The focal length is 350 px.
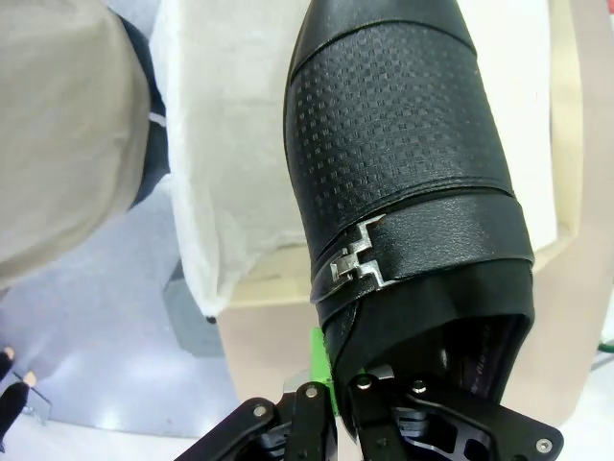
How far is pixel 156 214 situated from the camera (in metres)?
1.21

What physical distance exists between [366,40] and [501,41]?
0.31 m

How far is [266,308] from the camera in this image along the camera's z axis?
39.2 cm

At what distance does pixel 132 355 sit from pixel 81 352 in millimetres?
325

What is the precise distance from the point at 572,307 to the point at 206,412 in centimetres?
159.7

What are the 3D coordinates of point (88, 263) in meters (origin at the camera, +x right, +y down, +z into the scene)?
(-0.966, 0.062, 1.268)

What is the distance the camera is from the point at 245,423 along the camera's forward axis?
0.09m

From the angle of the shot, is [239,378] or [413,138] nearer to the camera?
[413,138]

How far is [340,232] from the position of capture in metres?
0.11

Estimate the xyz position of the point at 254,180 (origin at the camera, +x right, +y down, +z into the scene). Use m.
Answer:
(-0.057, -0.066, 0.322)

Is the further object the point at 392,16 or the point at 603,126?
the point at 603,126

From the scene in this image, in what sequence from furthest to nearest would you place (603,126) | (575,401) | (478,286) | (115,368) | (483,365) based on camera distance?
(115,368) → (575,401) → (603,126) → (483,365) → (478,286)

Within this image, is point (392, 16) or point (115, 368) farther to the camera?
point (115, 368)

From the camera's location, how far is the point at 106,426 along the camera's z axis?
5.180 ft

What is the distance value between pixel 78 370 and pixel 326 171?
1936 mm

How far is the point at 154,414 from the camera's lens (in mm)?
1531

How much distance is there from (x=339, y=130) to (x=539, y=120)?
35.2 centimetres

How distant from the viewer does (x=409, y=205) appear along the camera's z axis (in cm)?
10.1

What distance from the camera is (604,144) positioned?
1.099 ft

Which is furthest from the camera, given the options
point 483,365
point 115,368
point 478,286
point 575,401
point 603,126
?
point 115,368

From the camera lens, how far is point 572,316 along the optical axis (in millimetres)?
416

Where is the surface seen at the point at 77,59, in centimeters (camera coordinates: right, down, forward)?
(-21.5, -17.2, 22.8)

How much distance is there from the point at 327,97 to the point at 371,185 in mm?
37
